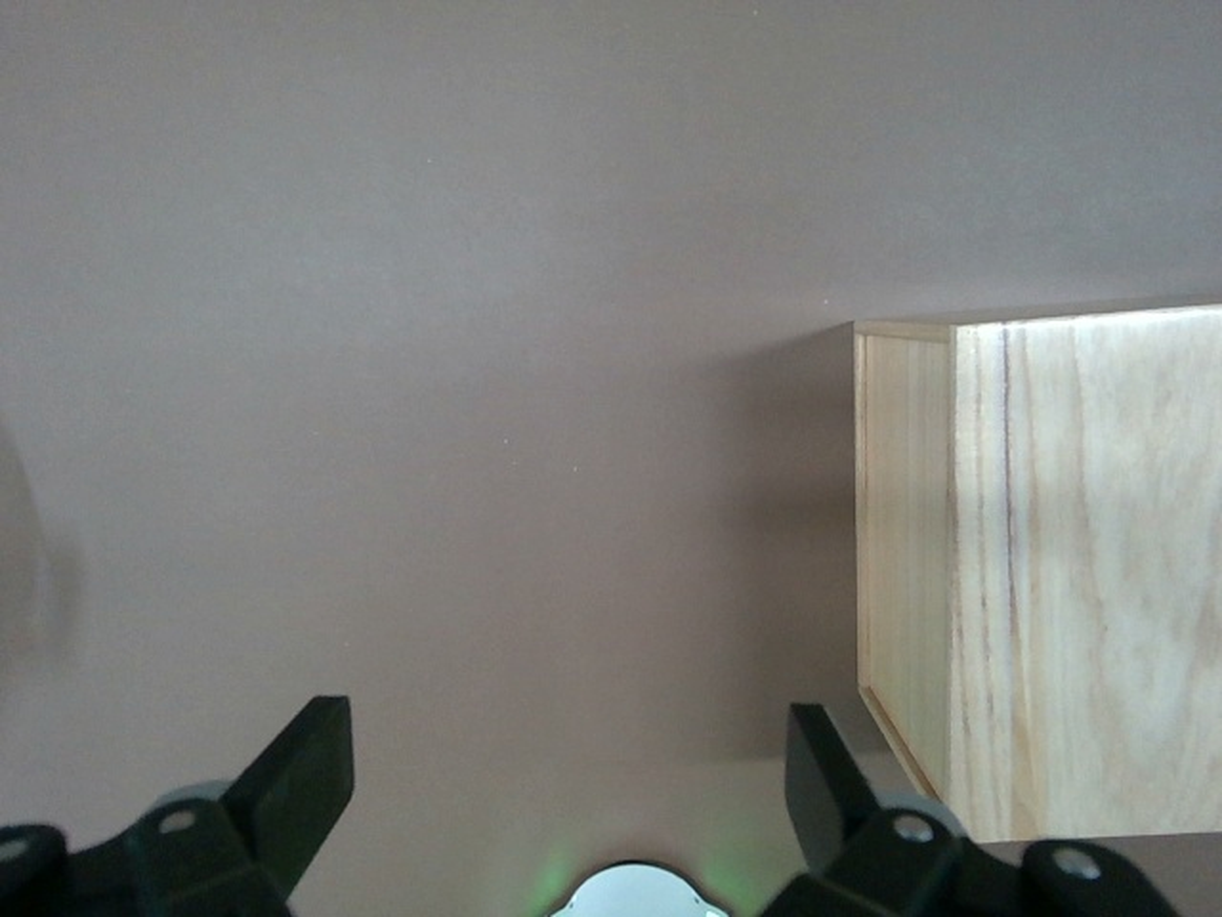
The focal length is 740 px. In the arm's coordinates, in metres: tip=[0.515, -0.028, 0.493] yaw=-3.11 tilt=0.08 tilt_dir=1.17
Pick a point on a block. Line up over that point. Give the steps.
Block: at (1041, 449)
Where the gripper would land: (624, 446)
Error right in the picture ≈ 0.254 m
Error up in the picture ≈ 0.022 m
Picture right, in the arm's axes = (cos(yaw), sin(yaw)) = (cos(-3.11), sin(-3.11)) = (-1.000, -0.032)
Picture up, in the arm's axes = (-sin(yaw), cos(yaw)) = (0.032, -1.000)
Move = error right · picture right + error up · picture up = 0.254 · (-1.000, -0.032) + 0.022 · (0.032, -1.000) = (-0.253, -0.030) m
New position = tip + move = (0.515, -0.028) + (-0.253, -0.030) = (0.262, -0.058) m
Distance to move = √((-0.253)² + (-0.030)²) = 0.255 m
Lined up before moving (within 0.02 m)? 0.255 ≥ 0.02, so no
